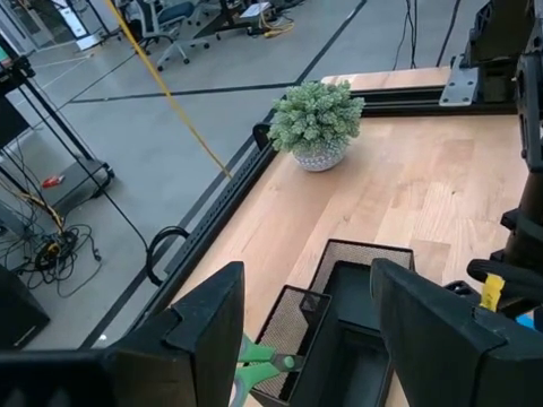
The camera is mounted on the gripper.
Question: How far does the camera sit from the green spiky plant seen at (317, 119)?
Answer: 56.9 cm

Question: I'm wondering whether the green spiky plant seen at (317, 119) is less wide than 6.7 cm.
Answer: No

